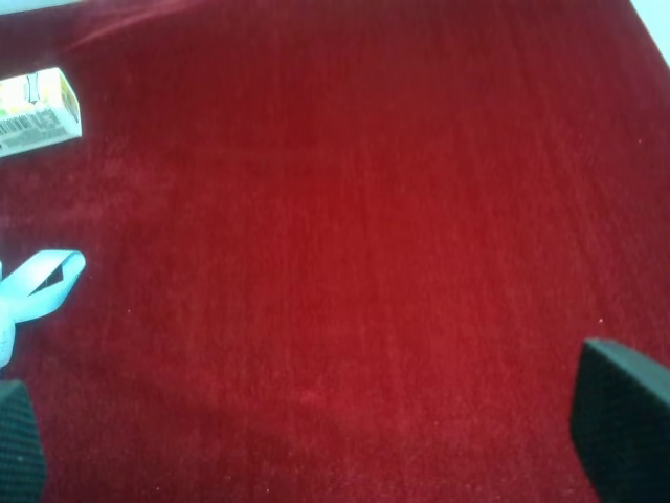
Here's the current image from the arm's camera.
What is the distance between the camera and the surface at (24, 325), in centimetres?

The depth is 40.8 centimetres.

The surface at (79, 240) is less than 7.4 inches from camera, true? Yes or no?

no

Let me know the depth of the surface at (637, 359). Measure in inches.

I'd say 4.0 inches.

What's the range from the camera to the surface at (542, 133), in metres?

The surface at (542, 133) sits about 0.463 metres away.

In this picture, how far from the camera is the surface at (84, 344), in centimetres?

The depth is 39.9 centimetres.

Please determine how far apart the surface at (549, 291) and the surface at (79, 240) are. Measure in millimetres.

Somewhere around 311 millimetres.

